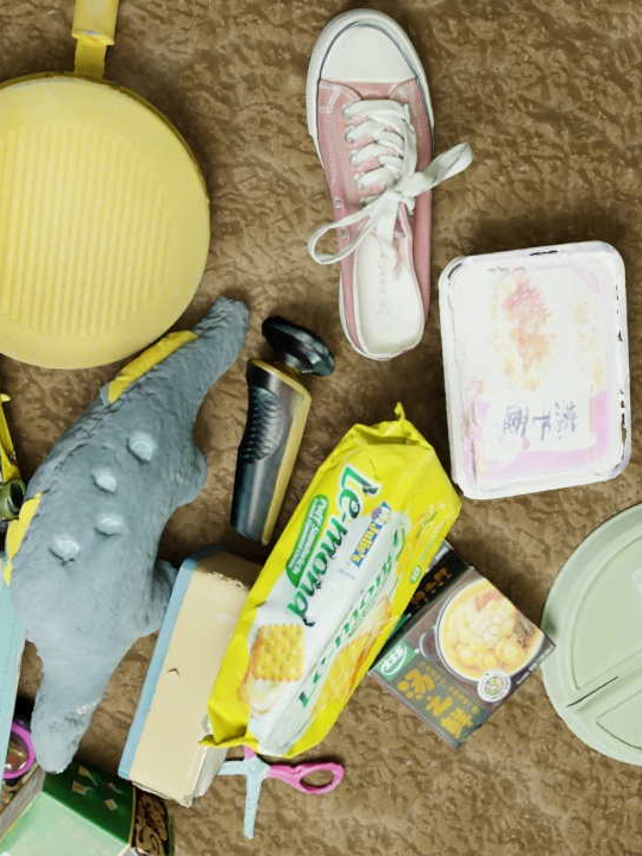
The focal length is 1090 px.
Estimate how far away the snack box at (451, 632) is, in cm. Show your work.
Edge pixels: (415, 592), (519, 687)
Actual span: about 10.7 cm
Span in the image = sqrt((519 - 415)^2 + (687 - 592)^2) = 141 px
Distance = focal length * actual span / span in the image = 1090 * 10.7 / 141 = 82.7 cm
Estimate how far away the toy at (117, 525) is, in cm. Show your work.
Edge pixels: (214, 303), (66, 766)
Actual span: about 32.5 cm
Span in the image = sqrt((214 - 66)^2 + (766 - 303)^2) = 486 px
Distance = focal length * actual span / span in the image = 1090 * 32.5 / 486 = 72.9 cm
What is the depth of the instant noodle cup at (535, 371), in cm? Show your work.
Edge pixels: (531, 247), (531, 494)
Actual span: about 17.8 cm
Span in the image = 494 - 247 = 247 px
Distance = focal length * actual span / span in the image = 1090 * 17.8 / 247 = 78.6 cm
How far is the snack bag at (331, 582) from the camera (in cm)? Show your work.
Edge pixels: (402, 408), (210, 747)
Actual span: about 26.6 cm
Span in the image = sqrt((402 - 210)^2 + (747 - 408)^2) = 390 px
Distance = focal length * actual span / span in the image = 1090 * 26.6 / 390 = 74.3 cm
